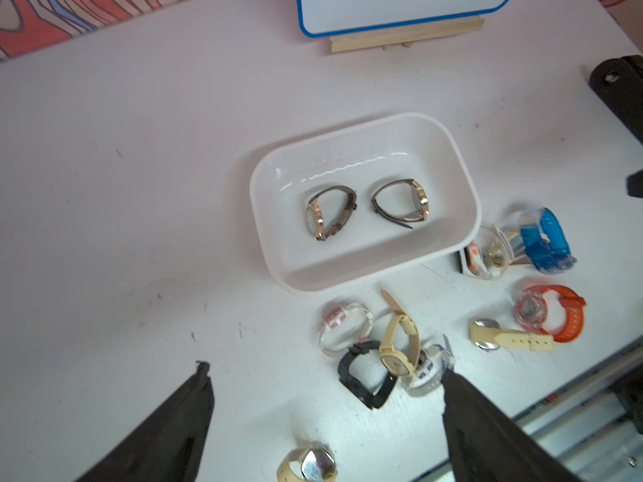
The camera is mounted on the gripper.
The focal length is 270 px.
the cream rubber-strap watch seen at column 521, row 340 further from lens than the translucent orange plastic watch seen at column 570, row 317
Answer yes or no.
No.

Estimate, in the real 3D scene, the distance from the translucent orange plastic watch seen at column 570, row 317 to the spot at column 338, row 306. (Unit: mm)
Just about 285 mm.

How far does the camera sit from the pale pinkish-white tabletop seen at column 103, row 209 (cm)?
About 35.4 cm from the camera.

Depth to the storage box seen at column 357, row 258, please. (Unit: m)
I'd estimate 0.344 m.

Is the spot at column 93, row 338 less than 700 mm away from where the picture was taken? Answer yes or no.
Yes.

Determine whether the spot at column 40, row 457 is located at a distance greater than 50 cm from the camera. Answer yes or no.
No.

